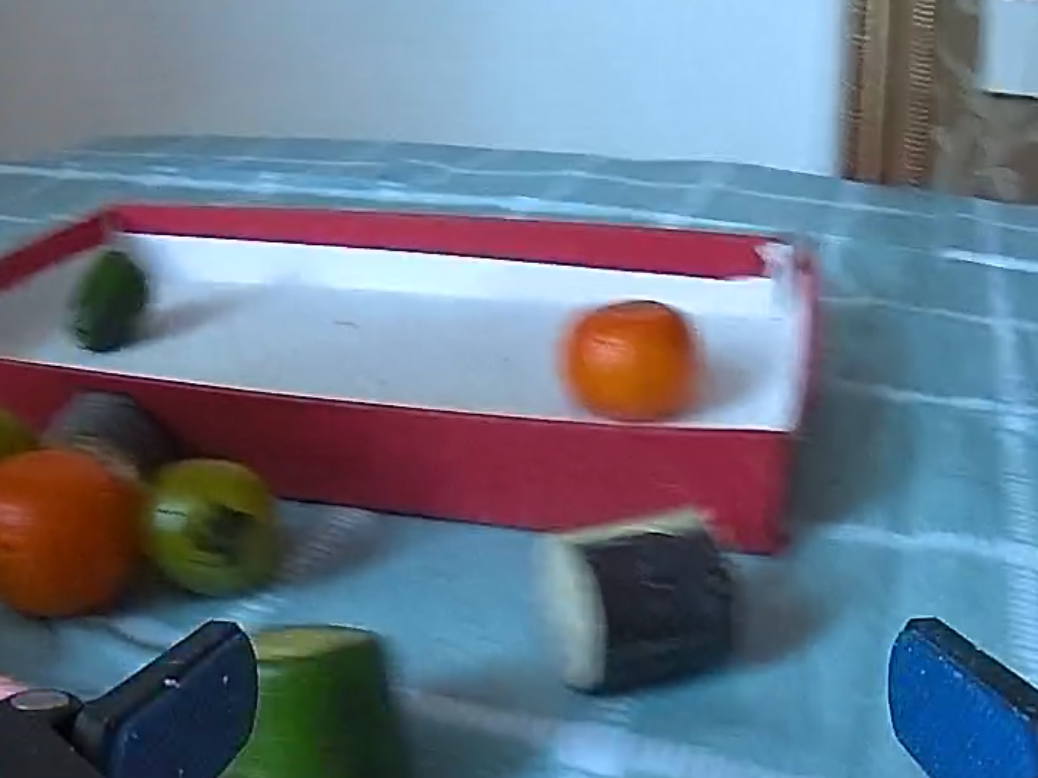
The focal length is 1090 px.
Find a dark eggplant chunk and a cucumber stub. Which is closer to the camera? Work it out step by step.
Dark eggplant chunk: at (640, 601), depth: about 20.9 cm
Cucumber stub: at (318, 725), depth: about 16.6 cm
Depths: 16.6 < 20.9
Closer: cucumber stub
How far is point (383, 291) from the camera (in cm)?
45.1
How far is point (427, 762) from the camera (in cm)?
19.6
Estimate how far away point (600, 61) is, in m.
0.98
